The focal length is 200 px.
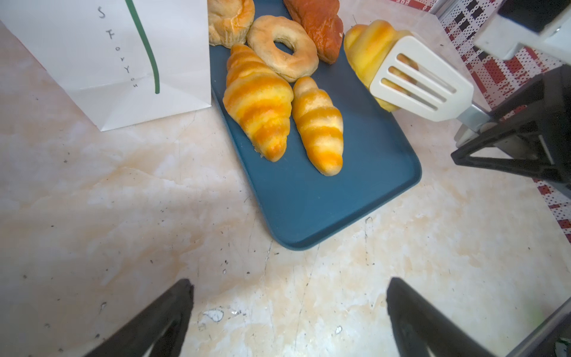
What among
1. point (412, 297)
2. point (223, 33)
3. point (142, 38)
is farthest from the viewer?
point (223, 33)

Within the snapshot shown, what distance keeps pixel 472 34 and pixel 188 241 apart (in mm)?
861

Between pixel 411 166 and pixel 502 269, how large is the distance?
0.695 feet

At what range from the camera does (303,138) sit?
0.848 feet

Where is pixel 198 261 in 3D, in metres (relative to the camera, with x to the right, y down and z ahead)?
(-0.086, 0.074, 0.187)

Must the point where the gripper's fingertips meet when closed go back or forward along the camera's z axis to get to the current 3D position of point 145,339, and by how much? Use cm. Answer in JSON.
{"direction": "back", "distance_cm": 2.3}

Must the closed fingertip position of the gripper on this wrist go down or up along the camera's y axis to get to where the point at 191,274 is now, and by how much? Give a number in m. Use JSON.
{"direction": "down", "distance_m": 0.032}

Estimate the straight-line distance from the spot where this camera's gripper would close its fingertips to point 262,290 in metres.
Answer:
0.119

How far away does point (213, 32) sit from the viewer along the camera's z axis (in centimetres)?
25.5

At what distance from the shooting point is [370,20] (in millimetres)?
460

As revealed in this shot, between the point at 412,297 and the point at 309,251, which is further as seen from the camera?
the point at 309,251

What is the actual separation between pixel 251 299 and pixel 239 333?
0.026 m

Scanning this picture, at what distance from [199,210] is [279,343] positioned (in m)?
0.140

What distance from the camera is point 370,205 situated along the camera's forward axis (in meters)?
0.270

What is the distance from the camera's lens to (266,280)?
20.1 cm

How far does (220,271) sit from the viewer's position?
19.0 cm

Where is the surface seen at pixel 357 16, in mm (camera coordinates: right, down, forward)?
(150, -333, 447)

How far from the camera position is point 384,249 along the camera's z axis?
0.854 feet

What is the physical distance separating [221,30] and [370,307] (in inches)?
14.11

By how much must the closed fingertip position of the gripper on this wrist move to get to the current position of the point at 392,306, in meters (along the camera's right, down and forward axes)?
(0.045, 0.002, -0.006)

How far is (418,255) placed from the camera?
27.5cm

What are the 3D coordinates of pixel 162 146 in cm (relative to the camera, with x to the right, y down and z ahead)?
(-13.5, -2.9, 21.2)

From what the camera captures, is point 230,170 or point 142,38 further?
point 230,170

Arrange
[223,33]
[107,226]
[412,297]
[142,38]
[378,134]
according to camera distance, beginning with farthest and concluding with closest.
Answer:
[378,134], [223,33], [107,226], [142,38], [412,297]

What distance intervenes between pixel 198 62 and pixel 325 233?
20.8 cm

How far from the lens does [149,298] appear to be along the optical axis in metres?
0.167
